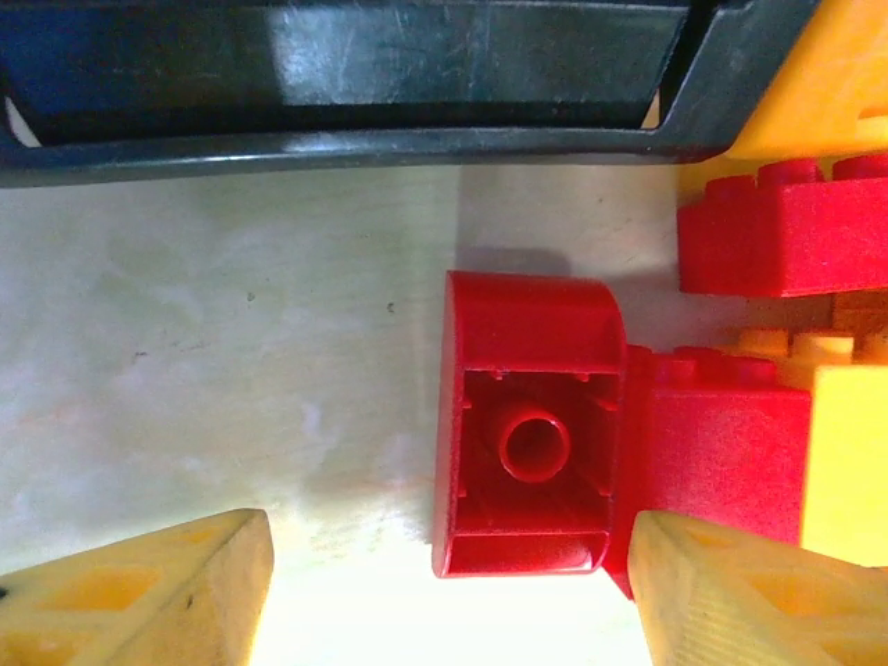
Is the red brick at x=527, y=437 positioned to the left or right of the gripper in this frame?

right

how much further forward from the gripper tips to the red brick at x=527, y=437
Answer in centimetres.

1.3 centimetres

